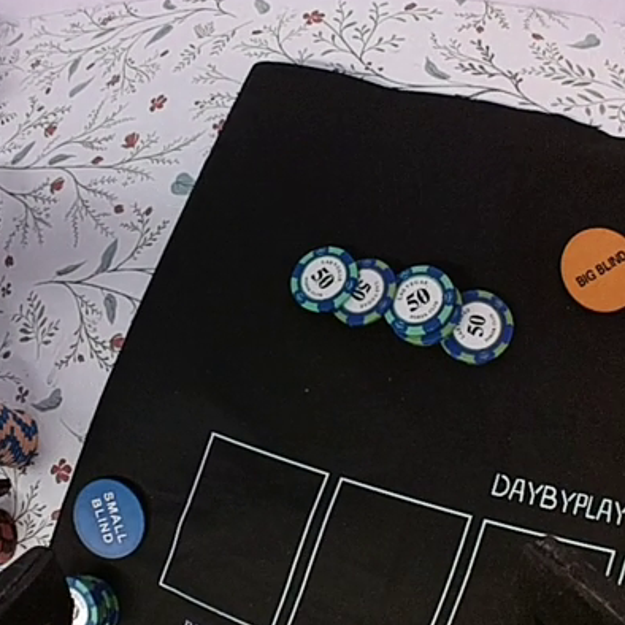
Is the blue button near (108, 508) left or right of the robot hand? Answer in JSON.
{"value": "left"}
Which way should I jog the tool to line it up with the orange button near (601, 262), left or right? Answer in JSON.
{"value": "right"}
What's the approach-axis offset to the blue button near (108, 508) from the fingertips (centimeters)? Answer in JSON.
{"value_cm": 15.1}
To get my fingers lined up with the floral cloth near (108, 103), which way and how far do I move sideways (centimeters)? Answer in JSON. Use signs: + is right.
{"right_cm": -15.4}
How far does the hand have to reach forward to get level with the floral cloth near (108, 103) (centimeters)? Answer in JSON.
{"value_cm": 40.8}
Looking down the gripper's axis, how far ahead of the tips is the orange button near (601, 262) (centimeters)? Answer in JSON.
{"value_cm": 18.3}
